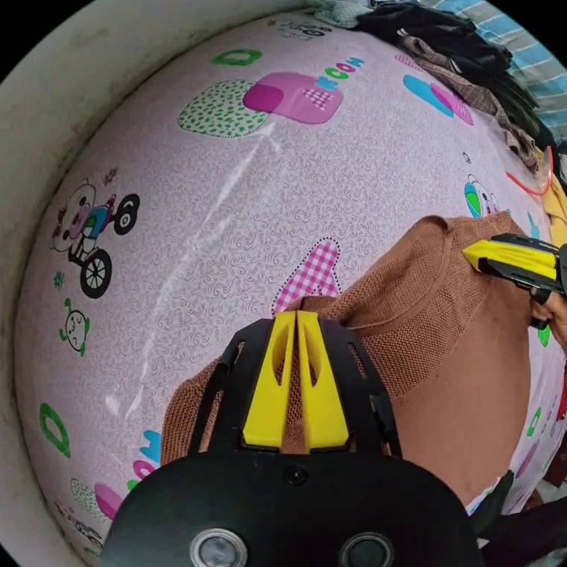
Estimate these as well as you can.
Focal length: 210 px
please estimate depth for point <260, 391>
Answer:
approximately 7.2cm
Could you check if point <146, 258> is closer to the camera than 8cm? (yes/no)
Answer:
no
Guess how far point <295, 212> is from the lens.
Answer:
approximately 20.8cm
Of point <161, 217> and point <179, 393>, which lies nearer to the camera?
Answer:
point <179, 393>
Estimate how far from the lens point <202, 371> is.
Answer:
approximately 17.8cm
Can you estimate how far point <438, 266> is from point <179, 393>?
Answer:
approximately 31.0cm
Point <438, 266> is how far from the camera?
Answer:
approximately 20.3cm
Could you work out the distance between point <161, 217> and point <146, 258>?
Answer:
approximately 4.7cm
